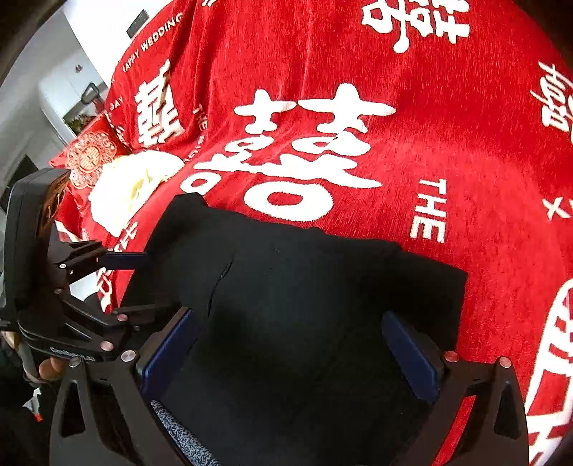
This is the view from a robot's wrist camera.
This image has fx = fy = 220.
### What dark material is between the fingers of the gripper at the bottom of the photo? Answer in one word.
Fabric

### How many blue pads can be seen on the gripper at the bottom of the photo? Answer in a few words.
Two blue pads

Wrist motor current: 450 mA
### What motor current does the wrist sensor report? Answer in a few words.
450 mA

### Compute the depth of the cream cloth at (133, 187) in camera coordinates.
Relative to the camera, the cream cloth at (133, 187) sits at a depth of 48.0 cm.

### Please give distance of point (442, 104) from the cream cloth at (133, 187).
The actual distance between point (442, 104) and the cream cloth at (133, 187) is close to 70.6 cm.

### Depth reading at point (473, 293)?
The camera is separated from point (473, 293) by 12.5 cm.

### Distance of point (136, 159) from the lens?
Point (136, 159) lies at roughly 62.0 cm from the camera.

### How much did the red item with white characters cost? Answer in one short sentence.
The photo can't show what it cost.

